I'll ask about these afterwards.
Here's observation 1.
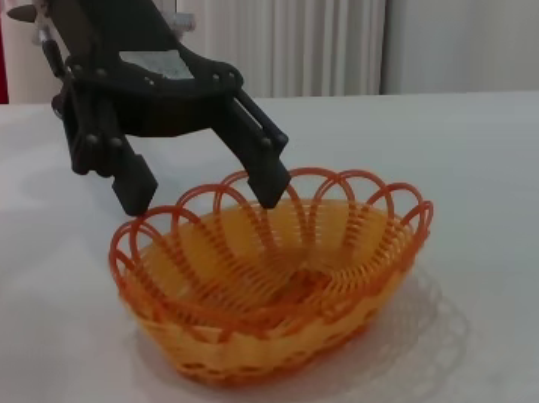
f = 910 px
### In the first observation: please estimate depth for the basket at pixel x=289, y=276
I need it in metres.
Around 0.46 m.

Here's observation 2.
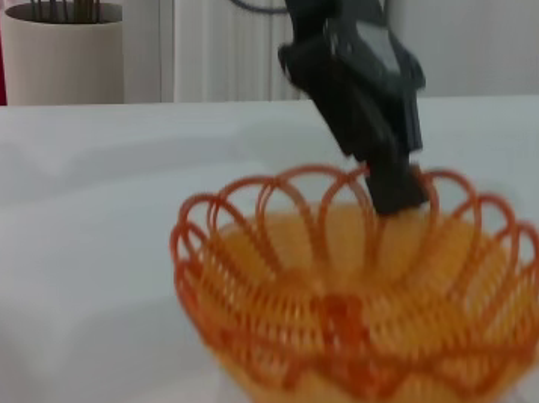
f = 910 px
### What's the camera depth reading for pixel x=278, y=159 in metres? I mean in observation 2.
Around 0.65 m.

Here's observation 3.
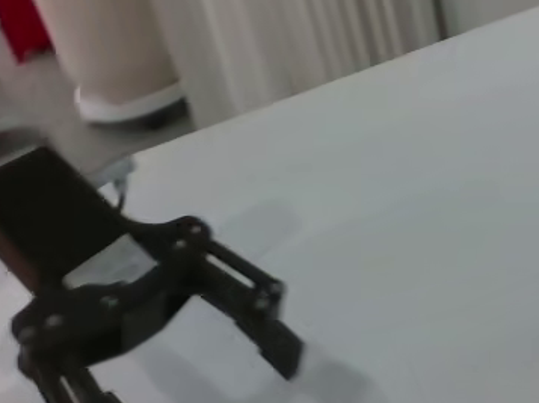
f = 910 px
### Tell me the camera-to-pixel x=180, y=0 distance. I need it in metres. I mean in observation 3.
Around 1.81 m.

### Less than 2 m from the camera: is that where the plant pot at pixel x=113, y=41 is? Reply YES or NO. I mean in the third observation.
NO.

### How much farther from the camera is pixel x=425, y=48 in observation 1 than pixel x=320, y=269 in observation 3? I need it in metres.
1.09 m.

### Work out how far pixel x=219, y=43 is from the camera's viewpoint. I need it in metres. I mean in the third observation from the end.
Around 1.81 m.

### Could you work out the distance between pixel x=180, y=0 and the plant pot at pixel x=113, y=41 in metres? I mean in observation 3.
Around 0.66 m.

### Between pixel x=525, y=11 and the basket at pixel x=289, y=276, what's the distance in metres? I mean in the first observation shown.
Around 0.81 m.

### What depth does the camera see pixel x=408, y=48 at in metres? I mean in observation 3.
Around 1.72 m.

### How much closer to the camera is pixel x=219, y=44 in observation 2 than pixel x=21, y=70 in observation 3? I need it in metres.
1.44 m.

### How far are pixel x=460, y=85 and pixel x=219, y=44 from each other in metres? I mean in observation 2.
Around 0.57 m.

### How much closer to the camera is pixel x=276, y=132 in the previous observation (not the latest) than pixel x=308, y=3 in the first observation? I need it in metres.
1.04 m.

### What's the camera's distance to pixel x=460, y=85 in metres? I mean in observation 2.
Around 1.41 m.

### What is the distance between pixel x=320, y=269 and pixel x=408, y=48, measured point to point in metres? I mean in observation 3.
Around 1.27 m.

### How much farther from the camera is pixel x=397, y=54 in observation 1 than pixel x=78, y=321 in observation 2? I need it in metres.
1.33 m.

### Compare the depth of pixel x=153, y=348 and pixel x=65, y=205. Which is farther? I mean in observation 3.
Pixel x=153, y=348.

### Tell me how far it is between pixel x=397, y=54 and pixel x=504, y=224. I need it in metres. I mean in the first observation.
Around 1.25 m.

